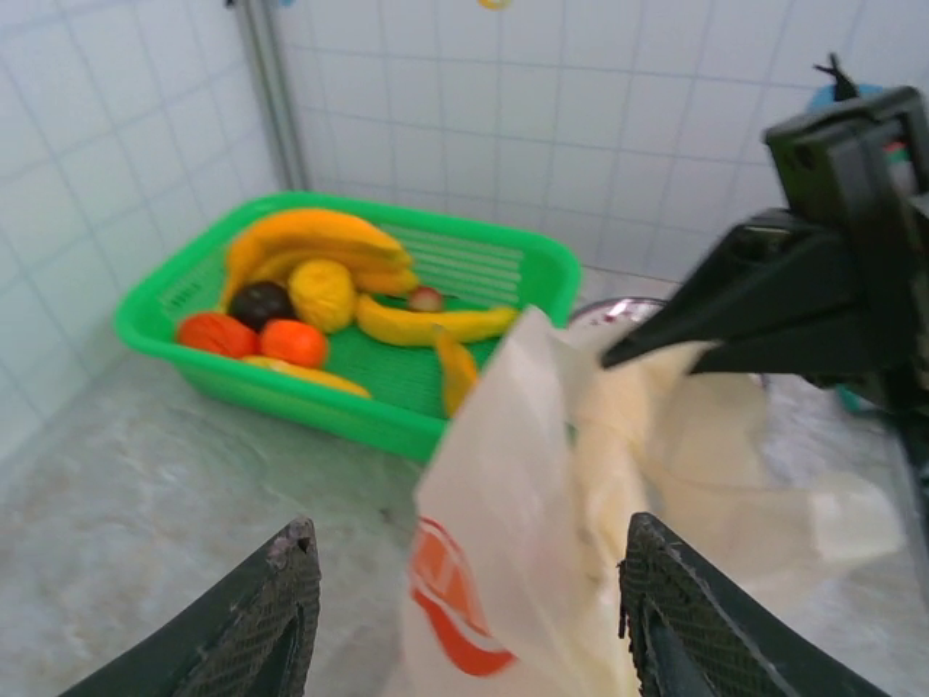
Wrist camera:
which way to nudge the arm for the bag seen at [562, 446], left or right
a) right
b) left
a) right
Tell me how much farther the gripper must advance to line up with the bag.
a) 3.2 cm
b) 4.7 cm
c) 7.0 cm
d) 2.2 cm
c) 7.0 cm
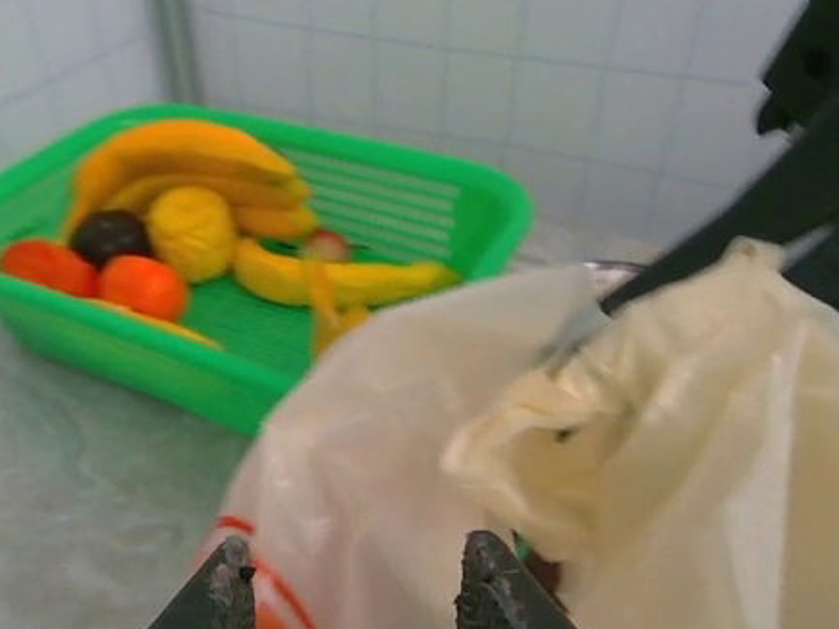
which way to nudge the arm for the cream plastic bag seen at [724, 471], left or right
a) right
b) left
a) right
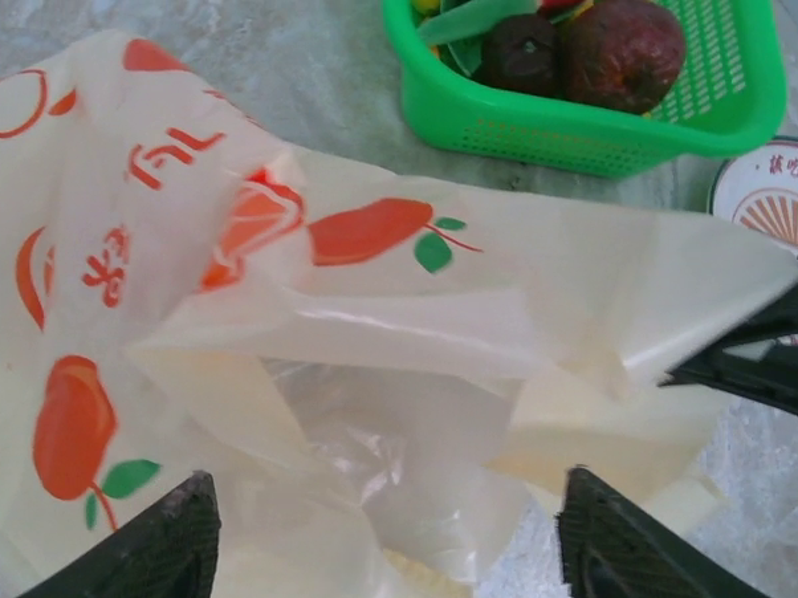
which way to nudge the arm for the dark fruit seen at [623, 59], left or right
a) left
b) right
b) right
